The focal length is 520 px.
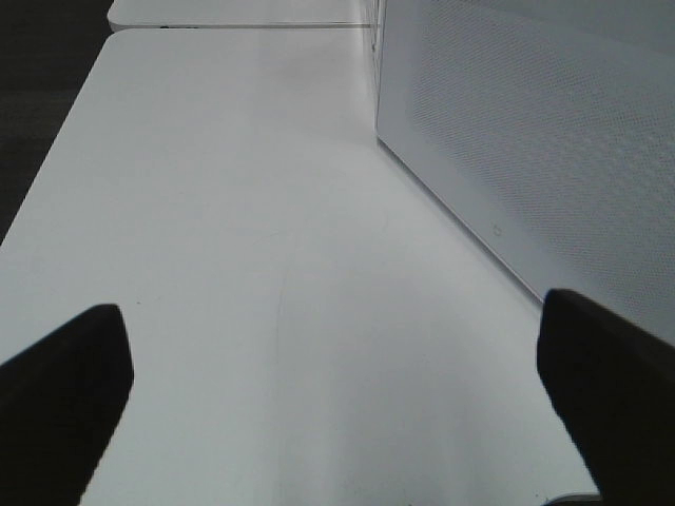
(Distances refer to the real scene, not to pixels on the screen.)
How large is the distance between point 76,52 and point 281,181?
203.0cm

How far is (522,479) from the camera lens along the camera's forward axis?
330 mm

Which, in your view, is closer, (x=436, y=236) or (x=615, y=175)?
(x=615, y=175)

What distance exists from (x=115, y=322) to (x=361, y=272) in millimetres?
330

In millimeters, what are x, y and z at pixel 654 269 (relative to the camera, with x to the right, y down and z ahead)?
(180, 22, 297)

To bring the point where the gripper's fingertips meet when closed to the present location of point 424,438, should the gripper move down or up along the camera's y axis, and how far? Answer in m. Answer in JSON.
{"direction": "down", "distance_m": 0.107}

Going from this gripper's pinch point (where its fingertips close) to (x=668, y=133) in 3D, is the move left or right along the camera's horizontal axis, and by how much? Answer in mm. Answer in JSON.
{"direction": "right", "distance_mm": 165}

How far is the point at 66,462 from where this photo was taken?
0.096m

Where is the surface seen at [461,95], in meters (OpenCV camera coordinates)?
(0.095, -0.101, 0.393)

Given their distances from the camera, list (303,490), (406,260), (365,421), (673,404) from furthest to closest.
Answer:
(406,260)
(365,421)
(303,490)
(673,404)

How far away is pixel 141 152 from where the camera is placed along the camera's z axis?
0.545 m

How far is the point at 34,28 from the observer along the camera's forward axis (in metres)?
2.286

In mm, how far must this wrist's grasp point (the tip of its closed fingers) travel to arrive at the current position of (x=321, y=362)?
272

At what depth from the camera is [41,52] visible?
7.078 ft

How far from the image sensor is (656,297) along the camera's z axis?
0.995 feet

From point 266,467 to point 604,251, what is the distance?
25.4 cm

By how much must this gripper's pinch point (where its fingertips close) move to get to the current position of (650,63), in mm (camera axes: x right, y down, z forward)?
(153, -113, 135)

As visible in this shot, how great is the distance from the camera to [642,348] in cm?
9.1

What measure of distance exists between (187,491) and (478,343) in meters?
0.224

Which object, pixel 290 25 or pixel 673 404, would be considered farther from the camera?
pixel 290 25

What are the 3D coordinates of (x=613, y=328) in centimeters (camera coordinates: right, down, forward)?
(5.2, 1.8, 9.8)

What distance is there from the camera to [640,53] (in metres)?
0.258

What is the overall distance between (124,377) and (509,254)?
1.149 ft

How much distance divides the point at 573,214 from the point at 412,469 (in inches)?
7.62

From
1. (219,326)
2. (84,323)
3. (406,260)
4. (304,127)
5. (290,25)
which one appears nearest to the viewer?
(84,323)

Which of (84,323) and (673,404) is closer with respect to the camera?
(673,404)

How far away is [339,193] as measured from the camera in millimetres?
499
